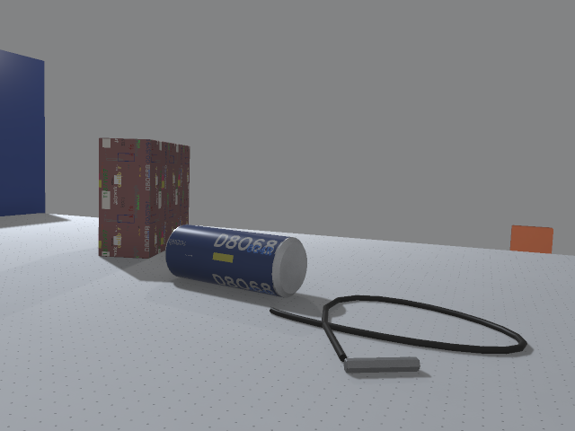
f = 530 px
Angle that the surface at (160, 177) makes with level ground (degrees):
90 deg
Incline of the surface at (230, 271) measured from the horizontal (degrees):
76 deg
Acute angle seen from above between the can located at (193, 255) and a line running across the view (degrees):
33 deg
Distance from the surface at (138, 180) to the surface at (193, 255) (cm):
18 cm
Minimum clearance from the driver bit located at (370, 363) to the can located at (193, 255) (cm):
15 cm
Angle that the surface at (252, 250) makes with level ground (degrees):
57 deg
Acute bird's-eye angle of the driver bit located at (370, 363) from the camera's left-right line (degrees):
8 deg
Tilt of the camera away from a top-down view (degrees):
85 deg
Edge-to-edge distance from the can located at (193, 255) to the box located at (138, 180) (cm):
10 cm
